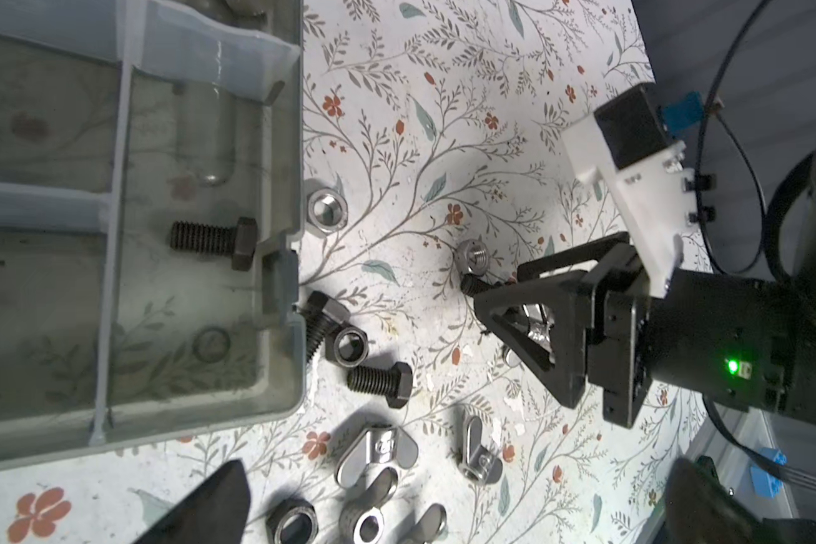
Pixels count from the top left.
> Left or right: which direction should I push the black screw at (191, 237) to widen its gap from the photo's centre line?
left
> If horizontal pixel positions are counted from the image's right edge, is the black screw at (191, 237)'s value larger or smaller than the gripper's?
larger
